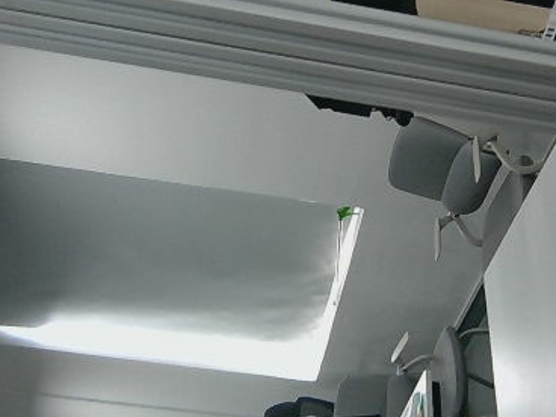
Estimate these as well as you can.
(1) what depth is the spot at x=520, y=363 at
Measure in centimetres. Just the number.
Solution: 150.3
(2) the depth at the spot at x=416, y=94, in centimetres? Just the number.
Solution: 48.1
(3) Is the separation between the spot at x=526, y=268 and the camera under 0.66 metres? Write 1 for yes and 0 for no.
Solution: 0
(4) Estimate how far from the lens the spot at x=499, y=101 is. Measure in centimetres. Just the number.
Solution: 47.4
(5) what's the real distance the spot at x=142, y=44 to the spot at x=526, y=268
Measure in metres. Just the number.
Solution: 1.261
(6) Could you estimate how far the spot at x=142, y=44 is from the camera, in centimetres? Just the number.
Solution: 48.0
